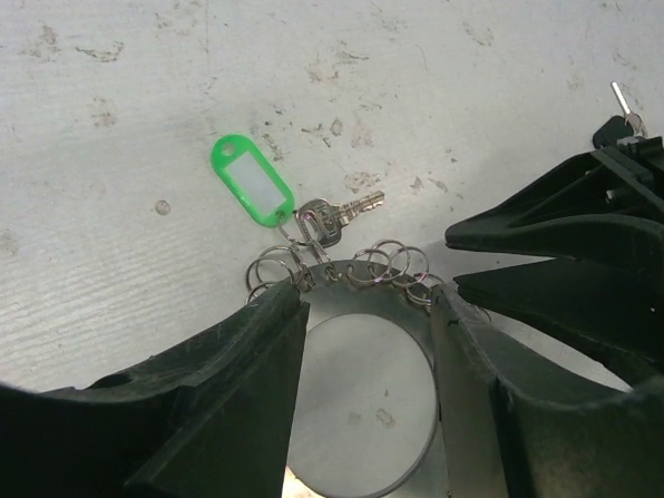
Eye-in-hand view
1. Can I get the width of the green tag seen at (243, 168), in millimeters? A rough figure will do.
22
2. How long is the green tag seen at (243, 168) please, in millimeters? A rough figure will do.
48
